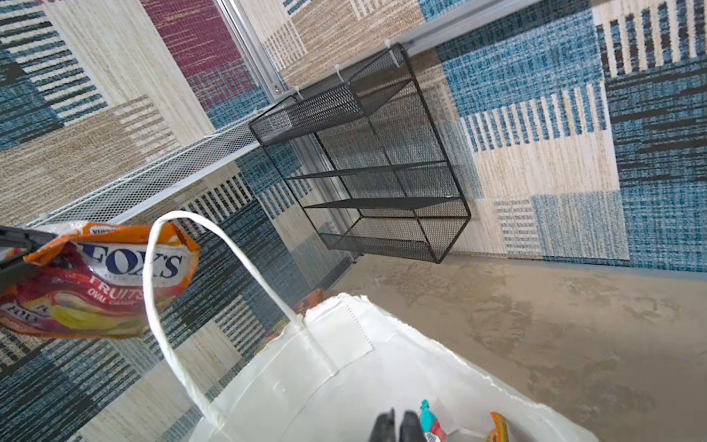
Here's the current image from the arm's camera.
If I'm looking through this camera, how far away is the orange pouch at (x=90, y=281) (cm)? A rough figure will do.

30 cm

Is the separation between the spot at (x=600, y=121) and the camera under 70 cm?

yes

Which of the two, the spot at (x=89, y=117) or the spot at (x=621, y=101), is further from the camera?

the spot at (x=89, y=117)

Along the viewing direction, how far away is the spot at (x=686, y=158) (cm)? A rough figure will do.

39 cm

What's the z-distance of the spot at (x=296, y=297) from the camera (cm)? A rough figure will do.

90 cm

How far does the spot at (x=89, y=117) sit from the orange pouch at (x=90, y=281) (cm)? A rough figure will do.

49 cm

